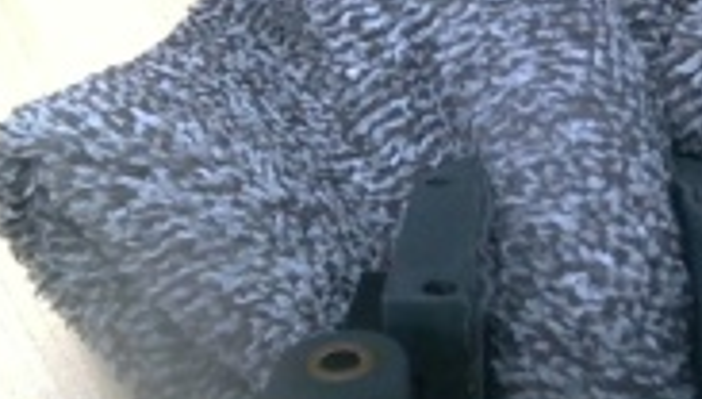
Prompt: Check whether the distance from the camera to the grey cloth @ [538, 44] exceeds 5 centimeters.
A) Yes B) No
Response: A)

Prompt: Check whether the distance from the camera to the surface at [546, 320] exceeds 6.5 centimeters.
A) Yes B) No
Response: A)

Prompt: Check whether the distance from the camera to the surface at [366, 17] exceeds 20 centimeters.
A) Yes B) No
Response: B)

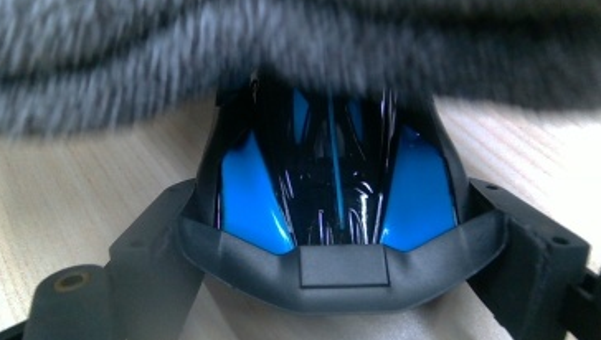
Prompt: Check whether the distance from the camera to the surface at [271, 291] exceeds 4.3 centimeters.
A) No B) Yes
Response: B)

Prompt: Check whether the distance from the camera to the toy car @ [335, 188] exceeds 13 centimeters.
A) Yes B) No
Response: B)

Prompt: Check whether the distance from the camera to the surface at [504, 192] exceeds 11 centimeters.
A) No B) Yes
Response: A)

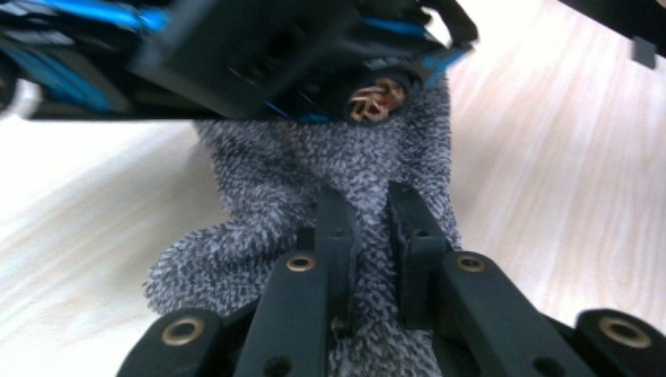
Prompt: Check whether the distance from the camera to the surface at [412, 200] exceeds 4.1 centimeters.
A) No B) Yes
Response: B)

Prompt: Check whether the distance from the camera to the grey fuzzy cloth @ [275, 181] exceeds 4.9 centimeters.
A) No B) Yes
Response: B)

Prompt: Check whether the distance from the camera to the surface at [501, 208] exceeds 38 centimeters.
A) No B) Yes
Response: A)

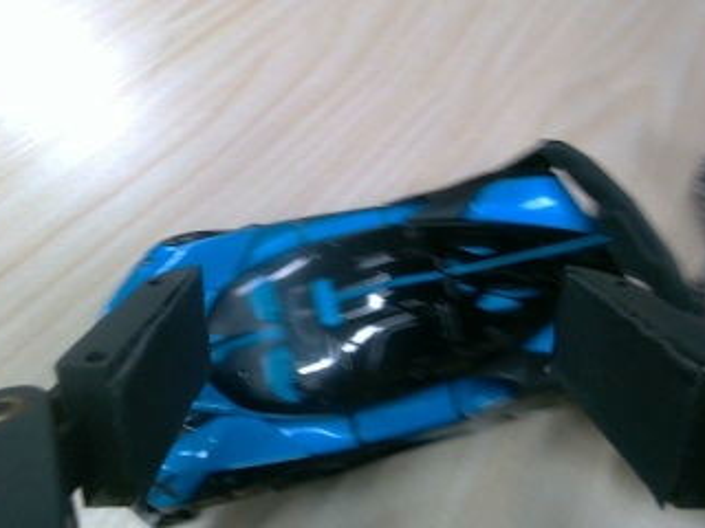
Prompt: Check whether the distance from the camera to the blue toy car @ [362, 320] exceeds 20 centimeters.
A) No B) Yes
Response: A)

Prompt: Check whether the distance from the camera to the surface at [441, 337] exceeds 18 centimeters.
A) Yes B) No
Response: B)

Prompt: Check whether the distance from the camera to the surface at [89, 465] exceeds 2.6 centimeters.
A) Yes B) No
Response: A)

